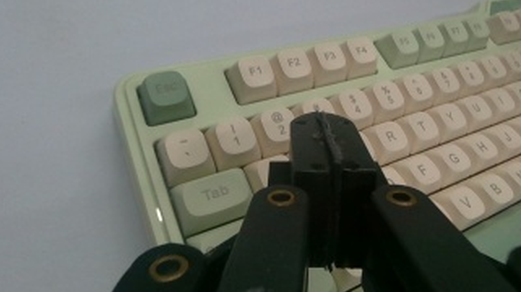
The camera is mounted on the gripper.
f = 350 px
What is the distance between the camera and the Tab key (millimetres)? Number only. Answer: 122
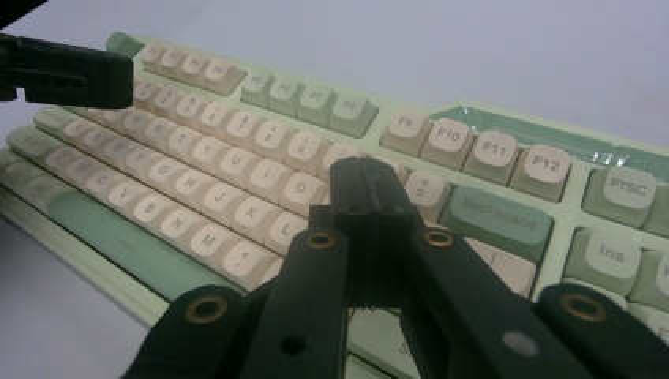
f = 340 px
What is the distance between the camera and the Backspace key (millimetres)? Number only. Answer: 123
